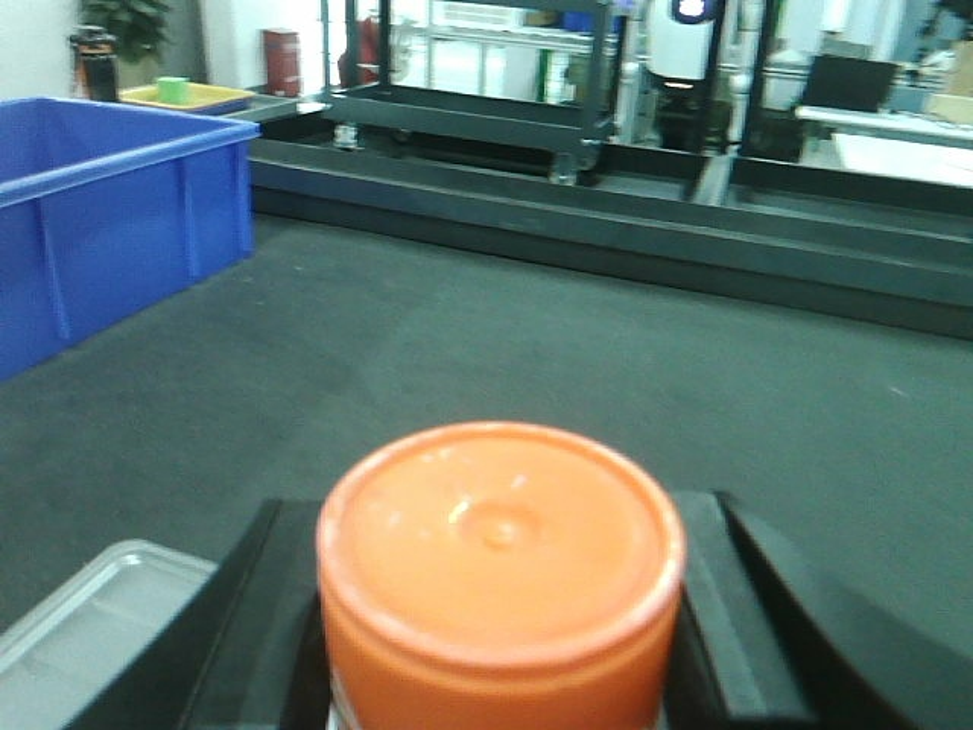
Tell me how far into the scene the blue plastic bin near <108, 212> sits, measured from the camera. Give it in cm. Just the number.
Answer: 74.6
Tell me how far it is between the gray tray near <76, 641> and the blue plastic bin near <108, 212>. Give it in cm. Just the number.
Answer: 45.3
